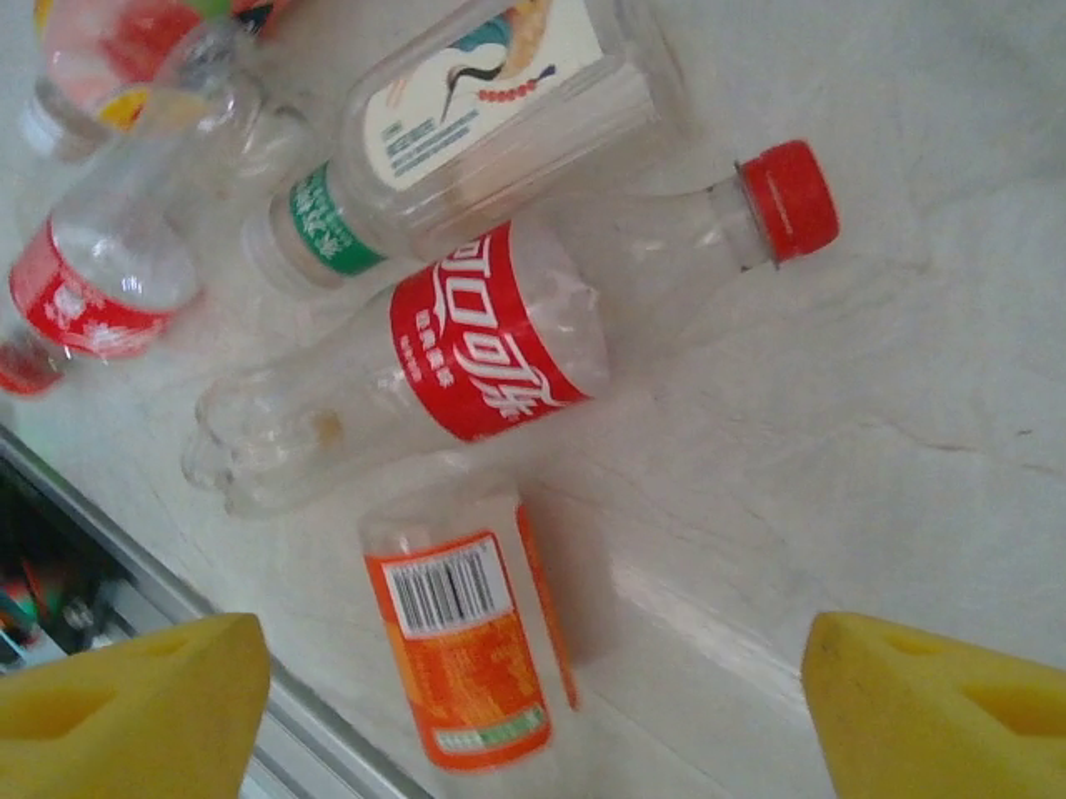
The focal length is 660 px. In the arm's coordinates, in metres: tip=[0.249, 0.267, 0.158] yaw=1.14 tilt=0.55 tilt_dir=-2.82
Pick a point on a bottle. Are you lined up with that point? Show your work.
Bottle: at (512, 332)
Going straight down, the gripper lands at: (697, 477)
Offset right in the picture ~ -0.041 m
Offset up in the picture ~ 0.049 m
Picture right, in the arm's axes = (cos(yaw), sin(yaw)) = (cos(1.14), sin(1.14)) = (0.418, 0.909)
Picture up, in the arm's axes = (-sin(yaw), cos(yaw)) = (-0.909, 0.418)
Move = offset right * picture right + offset up * picture up = -0.041 * (0.418, 0.909) + 0.049 * (-0.909, 0.418) = (-0.062, -0.017) m
Goal = tip + move = (0.249, 0.267) + (-0.062, -0.017) = (0.187, 0.250) m
Distance to move = sqrt((-0.062)**2 + (-0.017)**2) = 0.064 m
Lined up (within 0.02 m)? 0.064 >= 0.02, so no
